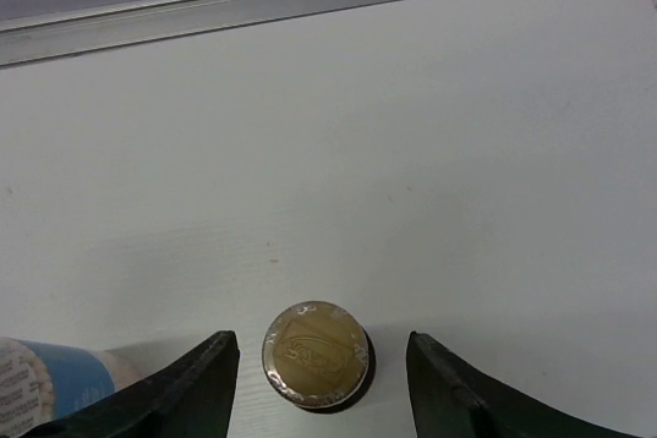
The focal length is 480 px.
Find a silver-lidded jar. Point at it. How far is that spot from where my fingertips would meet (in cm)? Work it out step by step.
Where the fingertips would meet: pixel (320, 342), depth ≈ 14.9 cm
Silver-lidded jar: pixel (317, 350), depth ≈ 12.3 cm
Forward = object depth - fingertip depth = 12.3 - 14.9 = -2.6 cm
Right of the fingertips ≈ -0.1 cm
Down from the fingertips ≈ -0.1 cm
Distance = √(forward² + right² + down²) = √((-2.6)² + (-0.1)² + (-0.1)²) = 2.6 cm
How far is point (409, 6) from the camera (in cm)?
32.3
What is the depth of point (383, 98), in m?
0.31
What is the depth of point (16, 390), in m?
0.17
